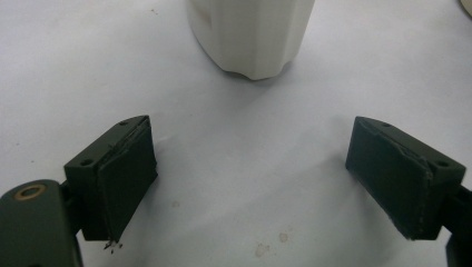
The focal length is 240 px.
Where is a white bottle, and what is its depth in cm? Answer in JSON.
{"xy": [248, 30], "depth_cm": 9.7}
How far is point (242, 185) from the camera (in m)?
0.10
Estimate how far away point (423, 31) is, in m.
0.14
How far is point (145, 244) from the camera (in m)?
0.09
